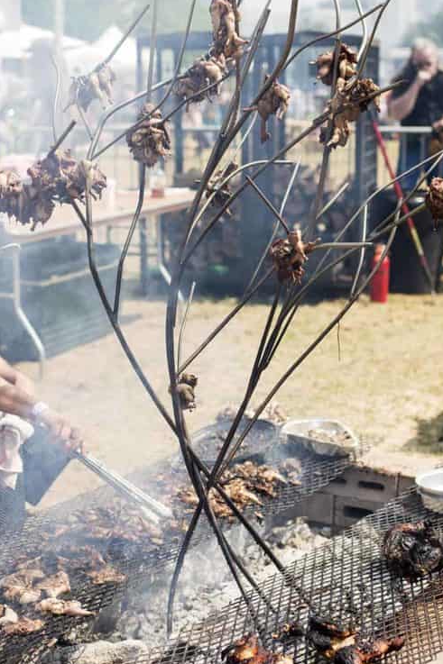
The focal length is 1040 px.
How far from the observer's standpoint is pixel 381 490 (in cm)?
427

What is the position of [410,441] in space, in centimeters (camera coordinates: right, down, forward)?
(110, 63, 609)

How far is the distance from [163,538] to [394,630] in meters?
0.94

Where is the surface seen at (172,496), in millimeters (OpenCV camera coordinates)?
(-183, 619, 3922)

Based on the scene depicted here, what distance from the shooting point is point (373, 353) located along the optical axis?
26.4ft

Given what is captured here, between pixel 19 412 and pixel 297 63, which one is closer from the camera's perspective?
pixel 19 412

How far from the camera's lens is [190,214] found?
2.54m

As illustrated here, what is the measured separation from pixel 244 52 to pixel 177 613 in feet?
6.03

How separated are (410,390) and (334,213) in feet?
10.4

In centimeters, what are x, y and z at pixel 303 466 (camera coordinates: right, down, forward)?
(33, 54, 424)

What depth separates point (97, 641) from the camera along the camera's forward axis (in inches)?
122

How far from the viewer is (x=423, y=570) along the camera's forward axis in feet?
10.6

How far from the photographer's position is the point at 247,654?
2609 mm

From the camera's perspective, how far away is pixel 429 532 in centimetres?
338

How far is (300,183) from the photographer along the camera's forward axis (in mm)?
9739

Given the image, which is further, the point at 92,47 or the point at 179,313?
the point at 92,47

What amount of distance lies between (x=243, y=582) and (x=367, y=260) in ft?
22.8

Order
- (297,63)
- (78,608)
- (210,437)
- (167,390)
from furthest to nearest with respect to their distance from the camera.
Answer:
1. (297,63)
2. (167,390)
3. (210,437)
4. (78,608)

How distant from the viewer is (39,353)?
24.2 feet

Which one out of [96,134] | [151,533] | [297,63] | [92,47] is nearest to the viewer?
[96,134]

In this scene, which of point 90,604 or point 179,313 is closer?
point 90,604

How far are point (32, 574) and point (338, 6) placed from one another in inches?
76.2

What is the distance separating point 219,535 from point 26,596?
0.69 metres
